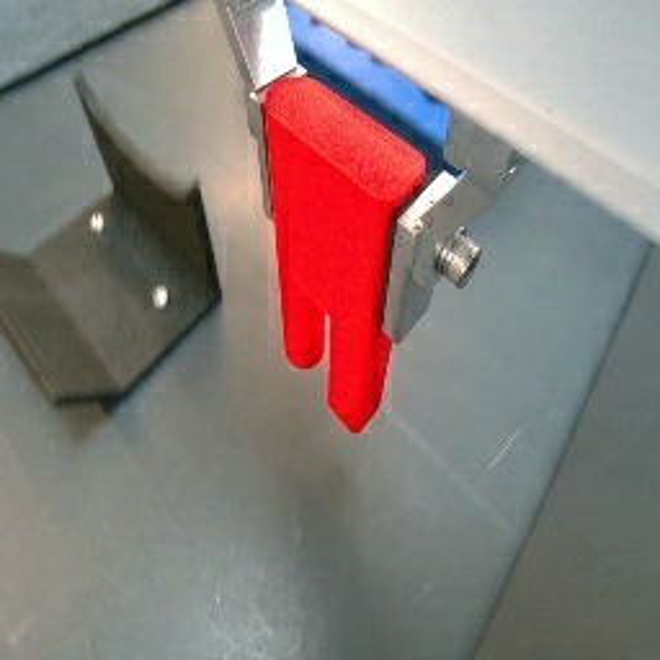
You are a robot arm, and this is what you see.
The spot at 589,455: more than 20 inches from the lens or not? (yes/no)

No

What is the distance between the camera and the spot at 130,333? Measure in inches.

10 inches, roughly.

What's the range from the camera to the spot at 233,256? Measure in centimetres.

It's about 29 centimetres away.

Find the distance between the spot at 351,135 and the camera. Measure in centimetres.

Estimated at 12 centimetres.

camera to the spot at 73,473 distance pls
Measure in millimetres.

Roughly 219 millimetres.

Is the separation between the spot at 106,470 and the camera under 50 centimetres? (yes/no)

Yes

